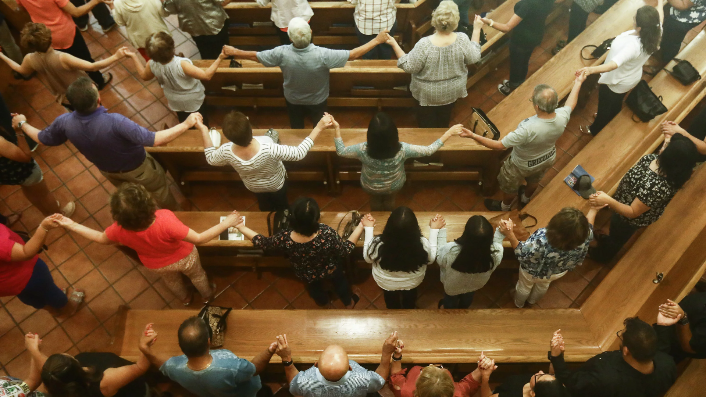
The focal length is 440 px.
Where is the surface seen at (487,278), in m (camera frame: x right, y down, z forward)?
(0.90, 0.54, 2.96)

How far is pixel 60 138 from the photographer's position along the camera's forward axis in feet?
10.7

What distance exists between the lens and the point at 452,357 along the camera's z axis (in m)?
2.96

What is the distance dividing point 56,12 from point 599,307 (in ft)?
18.5

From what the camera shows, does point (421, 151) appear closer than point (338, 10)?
Yes

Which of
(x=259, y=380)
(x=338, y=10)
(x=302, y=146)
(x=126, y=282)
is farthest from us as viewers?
(x=338, y=10)

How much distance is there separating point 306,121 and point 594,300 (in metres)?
3.32

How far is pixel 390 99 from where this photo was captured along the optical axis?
15.4ft

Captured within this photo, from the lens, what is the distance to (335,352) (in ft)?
7.48

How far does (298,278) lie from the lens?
3.93 meters

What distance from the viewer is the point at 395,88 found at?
14.9ft

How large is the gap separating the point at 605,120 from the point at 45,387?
4929mm

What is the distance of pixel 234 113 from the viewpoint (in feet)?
9.46

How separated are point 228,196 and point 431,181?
208 centimetres

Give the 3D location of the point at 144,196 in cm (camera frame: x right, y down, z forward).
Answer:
(-126, -1, 265)

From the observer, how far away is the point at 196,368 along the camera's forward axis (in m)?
2.41

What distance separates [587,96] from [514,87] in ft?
2.55

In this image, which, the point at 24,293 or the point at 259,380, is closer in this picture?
the point at 259,380

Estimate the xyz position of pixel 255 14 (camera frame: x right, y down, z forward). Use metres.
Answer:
(-1.15, -2.19, 5.20)

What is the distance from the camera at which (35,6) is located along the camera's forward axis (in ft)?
14.1

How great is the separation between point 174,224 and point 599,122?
4060mm

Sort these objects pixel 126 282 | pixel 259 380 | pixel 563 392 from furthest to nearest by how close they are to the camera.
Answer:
pixel 126 282
pixel 259 380
pixel 563 392

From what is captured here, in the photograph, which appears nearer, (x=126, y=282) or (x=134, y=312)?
(x=134, y=312)
